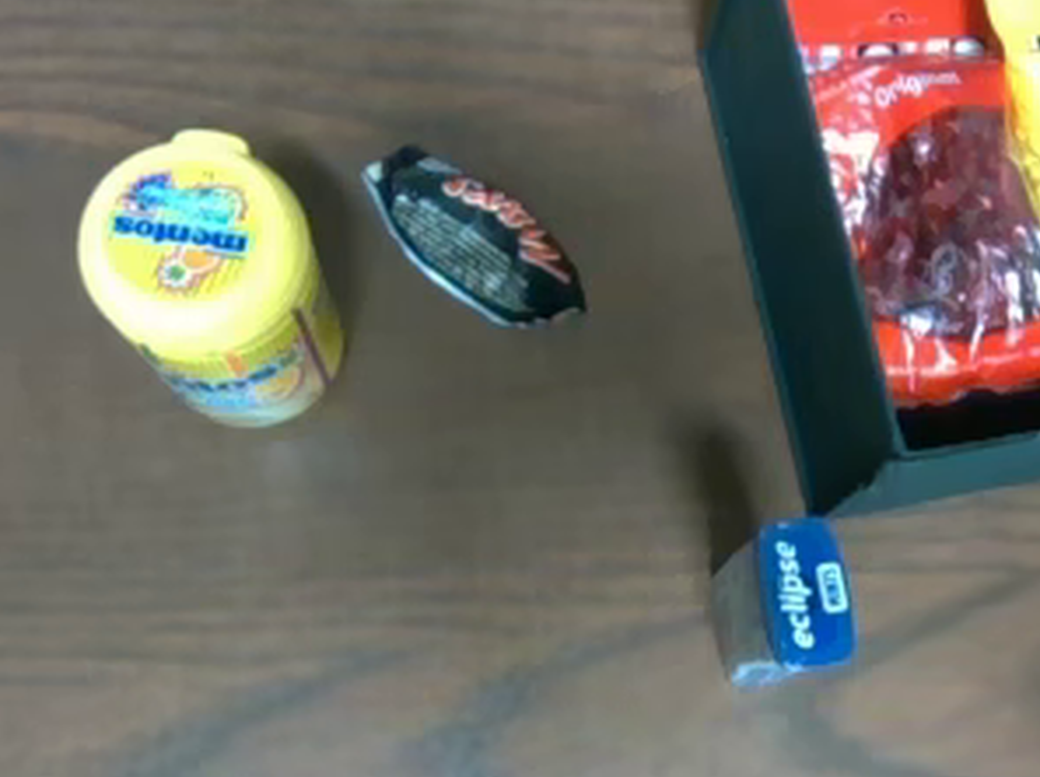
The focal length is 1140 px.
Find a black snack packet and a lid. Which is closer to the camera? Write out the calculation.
Black snack packet: pixel (474, 236), depth ≈ 37.4 cm
Lid: pixel (194, 225), depth ≈ 28.3 cm
Compare the depths: 28.3 < 37.4
Answer: lid
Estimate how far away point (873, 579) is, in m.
0.383
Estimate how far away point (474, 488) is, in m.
0.372
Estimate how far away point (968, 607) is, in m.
0.386
